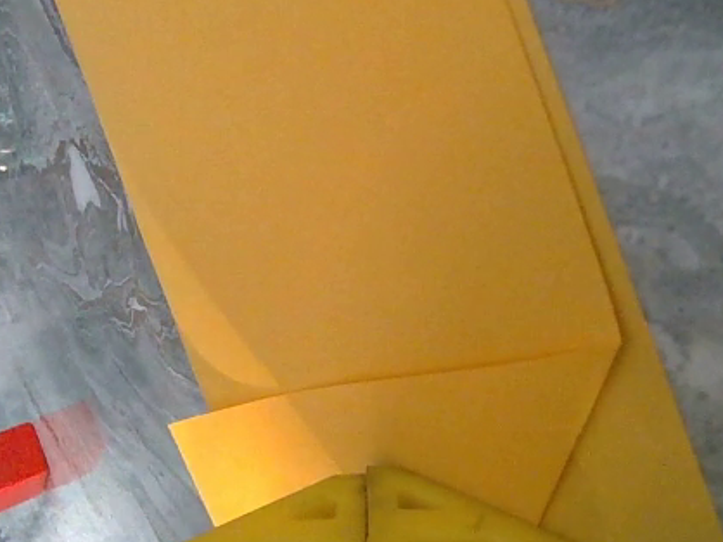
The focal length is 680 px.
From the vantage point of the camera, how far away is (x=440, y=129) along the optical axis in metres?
0.069

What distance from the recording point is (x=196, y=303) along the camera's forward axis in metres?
0.129

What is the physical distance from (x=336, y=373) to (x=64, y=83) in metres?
0.115

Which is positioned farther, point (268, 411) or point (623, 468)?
point (268, 411)

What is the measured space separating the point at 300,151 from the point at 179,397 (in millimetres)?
90

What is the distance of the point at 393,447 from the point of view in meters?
0.091

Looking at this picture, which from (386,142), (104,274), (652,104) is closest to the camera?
(652,104)

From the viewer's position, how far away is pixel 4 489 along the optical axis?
0.349 meters

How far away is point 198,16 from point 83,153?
0.266 ft

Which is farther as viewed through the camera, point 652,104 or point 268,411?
point 268,411

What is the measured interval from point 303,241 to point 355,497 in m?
0.035

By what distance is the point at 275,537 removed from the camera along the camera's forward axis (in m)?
0.073

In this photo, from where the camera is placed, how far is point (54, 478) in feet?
1.163

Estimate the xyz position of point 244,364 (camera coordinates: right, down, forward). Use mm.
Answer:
(-21, 16, 120)

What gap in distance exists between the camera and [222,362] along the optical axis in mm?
127

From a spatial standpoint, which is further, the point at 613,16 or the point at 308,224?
the point at 308,224

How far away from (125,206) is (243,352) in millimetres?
55

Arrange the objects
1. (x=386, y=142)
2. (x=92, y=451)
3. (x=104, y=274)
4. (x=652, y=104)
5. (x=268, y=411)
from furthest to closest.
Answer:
(x=92, y=451) > (x=104, y=274) > (x=268, y=411) > (x=386, y=142) > (x=652, y=104)

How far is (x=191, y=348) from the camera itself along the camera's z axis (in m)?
0.138

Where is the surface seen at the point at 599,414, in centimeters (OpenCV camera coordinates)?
(2.2, 1.3, 6.4)

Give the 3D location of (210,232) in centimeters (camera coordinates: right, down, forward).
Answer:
(-2.6, -0.7, 11.6)

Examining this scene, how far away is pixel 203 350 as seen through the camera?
0.437 ft
